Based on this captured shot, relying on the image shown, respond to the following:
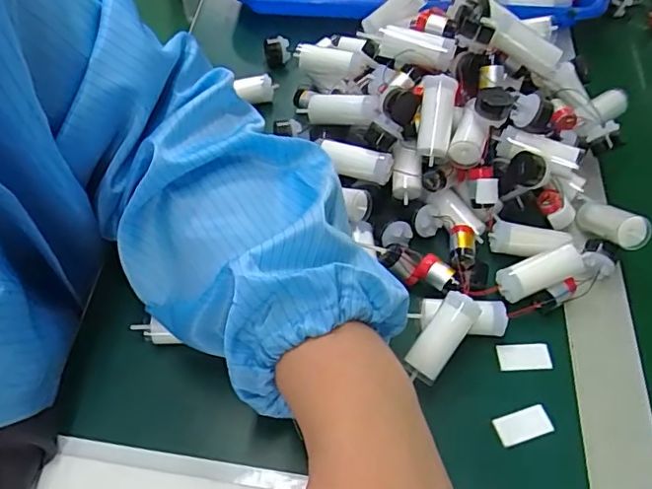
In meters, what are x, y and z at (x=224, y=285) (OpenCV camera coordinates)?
(-0.045, 0.018, 0.247)

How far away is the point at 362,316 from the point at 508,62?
0.774 ft

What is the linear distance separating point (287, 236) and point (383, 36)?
19.5cm

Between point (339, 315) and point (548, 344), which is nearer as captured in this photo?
point (339, 315)

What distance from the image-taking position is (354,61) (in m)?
0.412

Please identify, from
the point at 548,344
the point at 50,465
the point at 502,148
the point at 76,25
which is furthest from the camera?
the point at 502,148

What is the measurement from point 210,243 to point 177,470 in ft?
0.400

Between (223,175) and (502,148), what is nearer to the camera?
(223,175)

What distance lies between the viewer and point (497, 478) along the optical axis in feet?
0.942

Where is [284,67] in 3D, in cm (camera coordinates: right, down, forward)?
(-3.5, -15.0, 46.8)

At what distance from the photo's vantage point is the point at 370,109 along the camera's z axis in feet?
1.232

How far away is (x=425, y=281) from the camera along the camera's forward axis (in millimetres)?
343

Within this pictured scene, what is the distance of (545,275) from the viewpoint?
32.9 centimetres

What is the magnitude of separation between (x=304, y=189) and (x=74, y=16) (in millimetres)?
130

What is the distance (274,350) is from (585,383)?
20.5 centimetres

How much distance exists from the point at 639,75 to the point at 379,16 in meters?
0.289

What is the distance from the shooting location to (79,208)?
0.922 ft

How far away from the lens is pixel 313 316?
245 millimetres

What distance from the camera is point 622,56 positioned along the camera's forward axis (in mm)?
548

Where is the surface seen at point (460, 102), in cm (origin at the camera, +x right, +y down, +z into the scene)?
(9.3, -9.9, 38.4)

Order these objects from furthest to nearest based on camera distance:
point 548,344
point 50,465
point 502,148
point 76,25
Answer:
point 502,148 > point 548,344 > point 50,465 > point 76,25

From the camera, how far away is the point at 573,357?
0.343 metres
